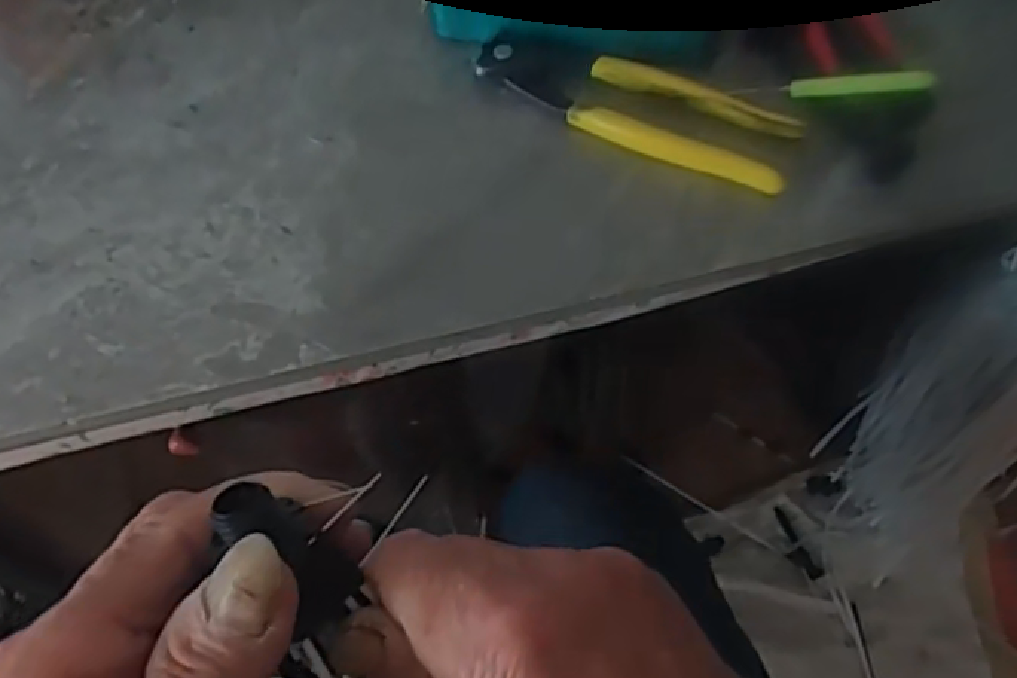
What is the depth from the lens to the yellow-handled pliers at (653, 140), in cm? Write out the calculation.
Edge pixels: (474, 72), (781, 175)
Real span across the line of sight ≈ 15.7 cm
Apparent span = √((781 - 474)² + (175 - 72)²) = 324 px
Focal length ≈ 880 px
Distance = focal length × real span / apparent span = 880 × 15.7 / 324 = 42.6 cm
